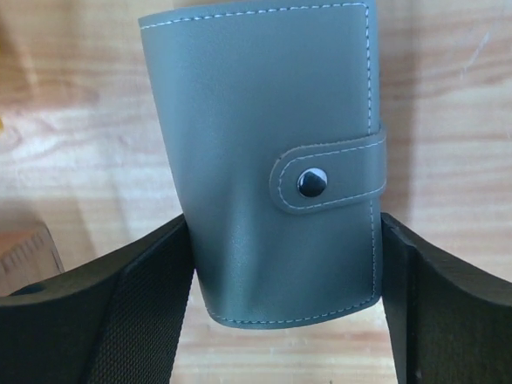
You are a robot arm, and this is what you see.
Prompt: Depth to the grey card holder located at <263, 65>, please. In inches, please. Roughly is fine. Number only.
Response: 4

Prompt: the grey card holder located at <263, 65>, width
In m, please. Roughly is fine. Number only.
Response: 0.07

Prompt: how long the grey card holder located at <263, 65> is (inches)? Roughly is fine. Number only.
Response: 4

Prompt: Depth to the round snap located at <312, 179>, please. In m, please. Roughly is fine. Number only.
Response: 0.11

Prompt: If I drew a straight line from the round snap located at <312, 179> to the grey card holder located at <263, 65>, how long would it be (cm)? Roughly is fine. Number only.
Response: 3

